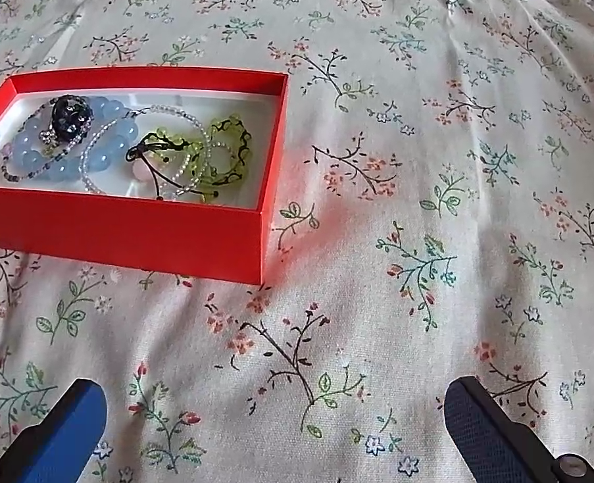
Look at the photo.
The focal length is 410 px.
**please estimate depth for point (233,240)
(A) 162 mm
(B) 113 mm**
(A) 162 mm

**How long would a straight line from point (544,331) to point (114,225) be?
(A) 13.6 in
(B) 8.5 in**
(B) 8.5 in

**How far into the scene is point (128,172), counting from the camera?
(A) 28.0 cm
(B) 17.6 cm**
(B) 17.6 cm

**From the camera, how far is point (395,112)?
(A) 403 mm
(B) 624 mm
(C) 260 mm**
(C) 260 mm

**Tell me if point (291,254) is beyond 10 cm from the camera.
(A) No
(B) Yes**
(B) Yes

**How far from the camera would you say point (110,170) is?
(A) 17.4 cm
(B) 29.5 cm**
(A) 17.4 cm

